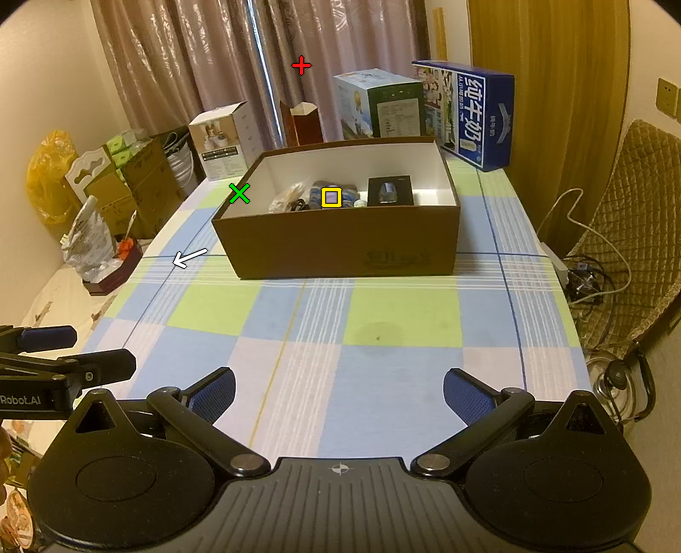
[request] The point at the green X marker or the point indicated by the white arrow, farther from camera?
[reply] That would be the point indicated by the white arrow.
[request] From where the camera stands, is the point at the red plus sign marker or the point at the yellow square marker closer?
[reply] The point at the yellow square marker, by the look of it.
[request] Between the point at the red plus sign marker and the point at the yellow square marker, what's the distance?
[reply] Roughly 46.9in.
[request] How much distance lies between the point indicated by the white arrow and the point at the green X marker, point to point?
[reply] Just about 8.1in.
